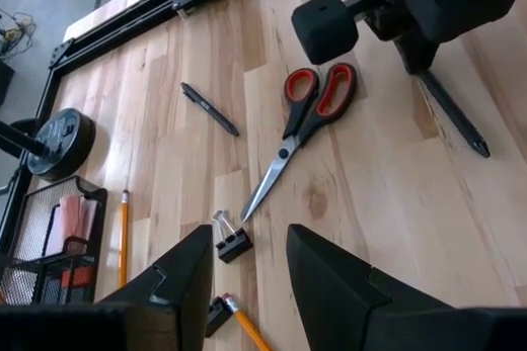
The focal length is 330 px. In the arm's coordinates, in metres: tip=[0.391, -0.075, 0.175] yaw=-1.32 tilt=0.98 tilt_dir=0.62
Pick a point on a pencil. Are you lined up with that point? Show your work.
Pencil: pixel (242, 319)
Going straight down, the gripper lands at: (356, 319)
Offset right in the picture ≈ -0.093 m
Offset up in the picture ≈ 0.006 m
Picture right, in the arm's axes = (cos(yaw), sin(yaw)) = (cos(-1.32), sin(-1.32)) = (0.248, -0.969)
Picture up, in the arm's axes = (-sin(yaw), cos(yaw)) = (0.969, 0.248)
Move = offset right × picture right + offset up × picture up = -0.093 × (0.248, -0.969) + 0.006 × (0.969, 0.248) = (-0.017, 0.092) m
Target = tip + move = (0.391, -0.075) + (-0.017, 0.092) = (0.374, 0.017) m
Distance to move = √((-0.017)² + 0.092²) = 0.094 m
Lined up (within 0.02 m)? 0.094 ≥ 0.02, so no
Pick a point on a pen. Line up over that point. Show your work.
Pen: pixel (196, 97)
Going straight down, the gripper lands at: (356, 319)
Offset right in the picture ≈ -0.147 m
Offset up in the picture ≈ 0.288 m
Picture right, in the arm's axes = (cos(yaw), sin(yaw)) = (cos(-1.32), sin(-1.32)) = (0.248, -0.969)
Picture up, in the arm's axes = (-sin(yaw), cos(yaw)) = (0.969, 0.248)
Move = offset right × picture right + offset up × picture up = -0.147 × (0.248, -0.969) + 0.288 × (0.969, 0.248) = (0.243, 0.214) m
Target = tip + move = (0.391, -0.075) + (0.243, 0.214) = (0.634, 0.139) m
Distance to move = √(0.243² + 0.214²) = 0.324 m
Lined up already (within 0.02 m)? 0.324 ≥ 0.02, so no
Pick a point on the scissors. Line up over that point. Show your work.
Scissors: pixel (301, 126)
Going straight down, the gripper lands at: (356, 319)
Offset right in the picture ≈ -0.017 m
Offset up in the picture ≈ 0.192 m
Picture right, in the arm's axes = (cos(yaw), sin(yaw)) = (cos(-1.32), sin(-1.32)) = (0.248, -0.969)
Picture up, in the arm's axes = (-sin(yaw), cos(yaw)) = (0.969, 0.248)
Move = offset right × picture right + offset up × picture up = -0.017 × (0.248, -0.969) + 0.192 × (0.969, 0.248) = (0.182, 0.064) m
Target = tip + move = (0.391, -0.075) + (0.182, 0.064) = (0.573, -0.011) m
Distance to move = √(0.182² + 0.064²) = 0.193 m
Lined up already (within 0.02 m)? 0.193 ≥ 0.02, so no
